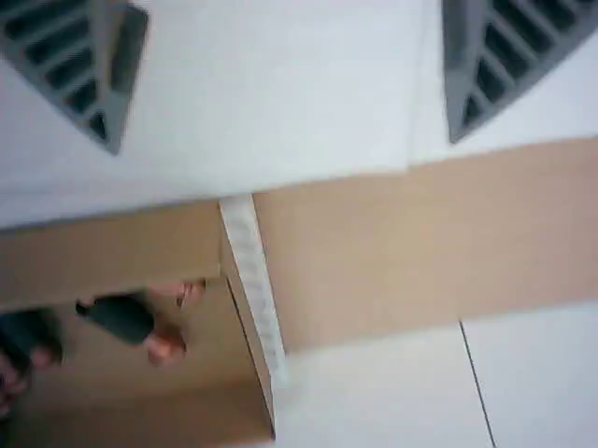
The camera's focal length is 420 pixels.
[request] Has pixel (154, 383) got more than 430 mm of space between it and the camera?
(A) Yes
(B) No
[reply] B
